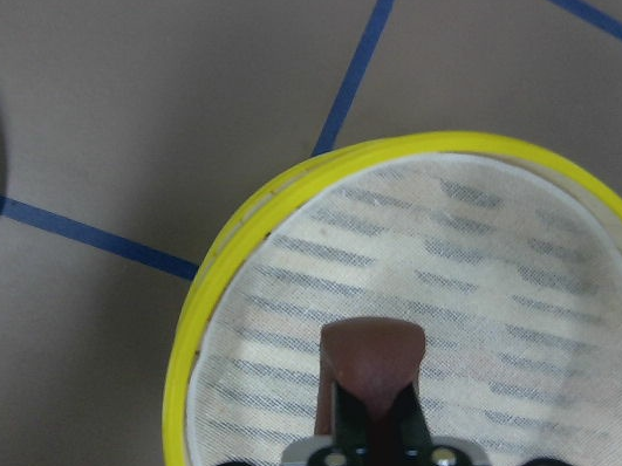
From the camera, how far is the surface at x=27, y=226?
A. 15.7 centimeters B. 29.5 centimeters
B. 29.5 centimeters
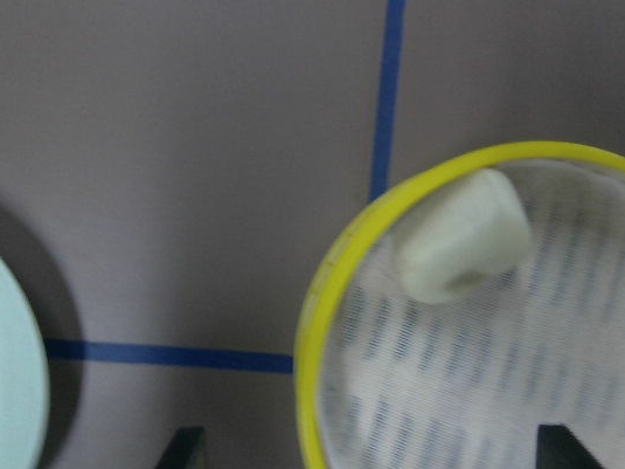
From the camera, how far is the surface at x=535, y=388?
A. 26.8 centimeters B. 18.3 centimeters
A. 26.8 centimeters
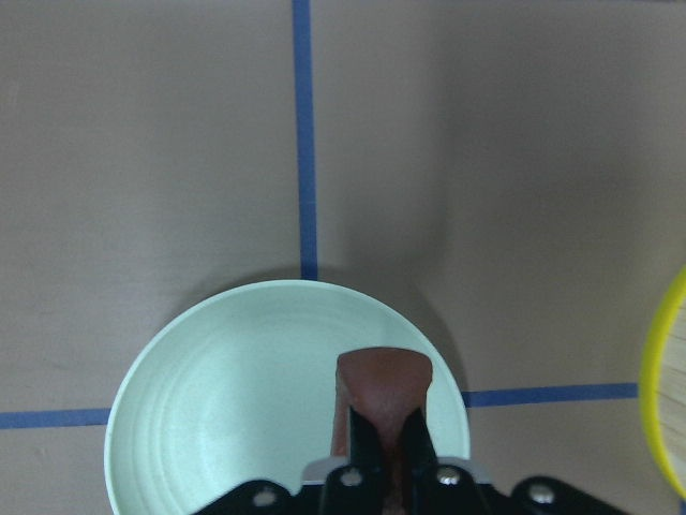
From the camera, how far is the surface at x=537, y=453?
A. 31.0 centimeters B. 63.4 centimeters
A. 31.0 centimeters
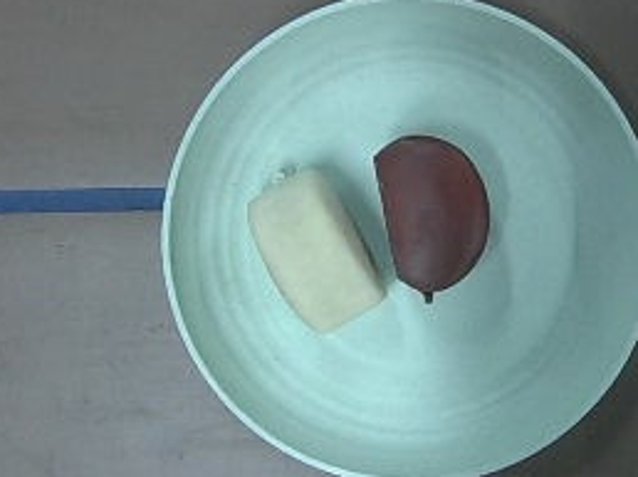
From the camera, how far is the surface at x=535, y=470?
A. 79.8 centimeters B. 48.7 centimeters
B. 48.7 centimeters
